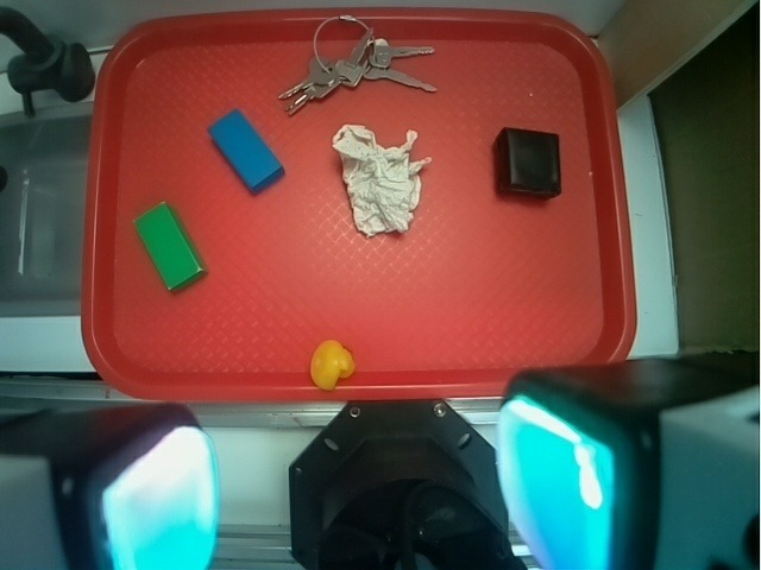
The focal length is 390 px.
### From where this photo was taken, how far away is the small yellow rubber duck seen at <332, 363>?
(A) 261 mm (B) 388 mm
A

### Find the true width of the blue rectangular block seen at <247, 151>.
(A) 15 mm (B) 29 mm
B

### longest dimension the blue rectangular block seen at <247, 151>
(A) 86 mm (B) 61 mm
B

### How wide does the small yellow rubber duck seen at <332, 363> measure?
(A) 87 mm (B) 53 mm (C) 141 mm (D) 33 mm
D

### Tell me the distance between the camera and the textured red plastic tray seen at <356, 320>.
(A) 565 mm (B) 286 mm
B

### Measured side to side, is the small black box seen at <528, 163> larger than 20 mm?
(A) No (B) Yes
B

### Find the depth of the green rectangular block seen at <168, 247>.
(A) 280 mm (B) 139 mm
A

